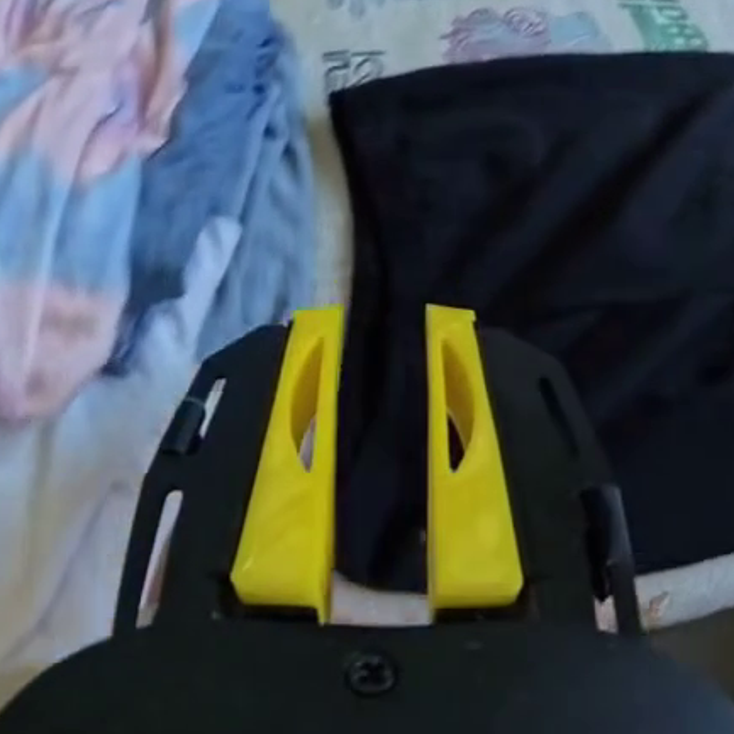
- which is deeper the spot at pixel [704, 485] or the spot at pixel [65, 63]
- The spot at pixel [704, 485].
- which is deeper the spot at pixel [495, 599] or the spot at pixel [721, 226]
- The spot at pixel [721, 226].
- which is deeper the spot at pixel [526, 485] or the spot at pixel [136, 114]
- The spot at pixel [136, 114].
